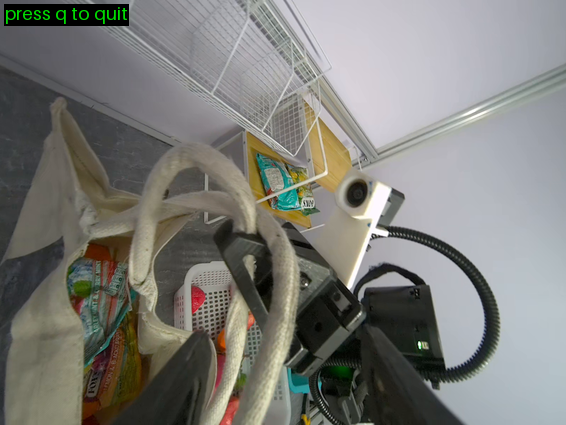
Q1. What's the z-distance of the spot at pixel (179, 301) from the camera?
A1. Estimated at 18.7 inches.

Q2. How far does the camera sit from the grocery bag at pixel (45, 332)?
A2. Looks like 7.1 inches.

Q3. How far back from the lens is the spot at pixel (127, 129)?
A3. Depth: 21.2 inches.

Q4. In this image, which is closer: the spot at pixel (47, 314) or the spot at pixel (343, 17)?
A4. The spot at pixel (47, 314) is closer to the camera.

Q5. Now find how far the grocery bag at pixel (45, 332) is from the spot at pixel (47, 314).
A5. About 0.5 inches, straight-line.

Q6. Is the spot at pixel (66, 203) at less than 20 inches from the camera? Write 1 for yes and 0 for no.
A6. 1

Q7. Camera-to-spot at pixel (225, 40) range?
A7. I'd estimate 16.9 inches.

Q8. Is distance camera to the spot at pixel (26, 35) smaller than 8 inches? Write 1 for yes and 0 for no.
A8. 0

